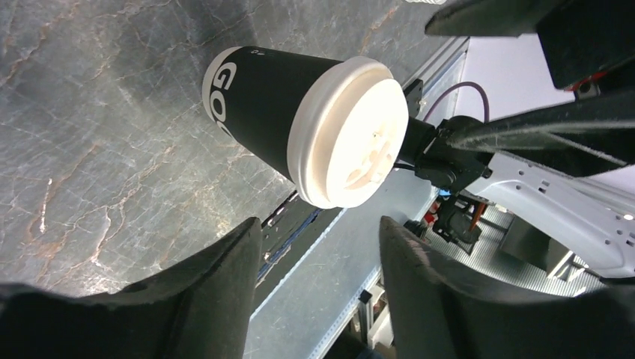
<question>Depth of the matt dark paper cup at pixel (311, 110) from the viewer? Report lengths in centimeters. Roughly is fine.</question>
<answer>15</answer>
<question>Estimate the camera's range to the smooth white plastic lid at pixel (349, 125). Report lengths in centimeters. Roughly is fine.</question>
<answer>16</answer>
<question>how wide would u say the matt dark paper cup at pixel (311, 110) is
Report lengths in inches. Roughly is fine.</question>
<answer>3</answer>
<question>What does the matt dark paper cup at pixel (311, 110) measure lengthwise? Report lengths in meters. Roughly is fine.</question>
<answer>0.13</answer>
